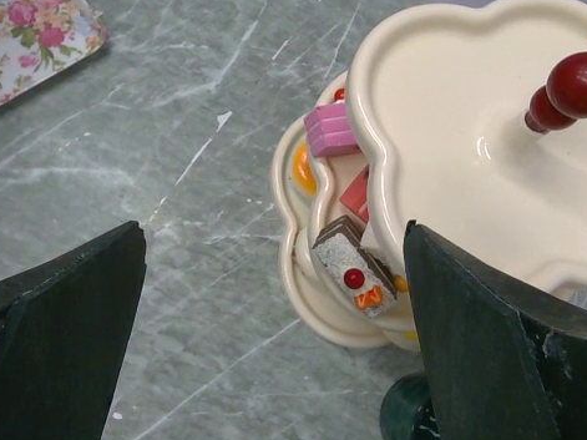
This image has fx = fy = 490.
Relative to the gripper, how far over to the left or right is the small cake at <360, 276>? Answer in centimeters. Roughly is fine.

right by 5

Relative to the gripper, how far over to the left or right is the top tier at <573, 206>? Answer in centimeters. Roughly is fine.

right by 16

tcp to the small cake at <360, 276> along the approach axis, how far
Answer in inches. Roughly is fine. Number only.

3

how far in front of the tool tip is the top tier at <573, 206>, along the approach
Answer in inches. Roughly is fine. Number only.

3

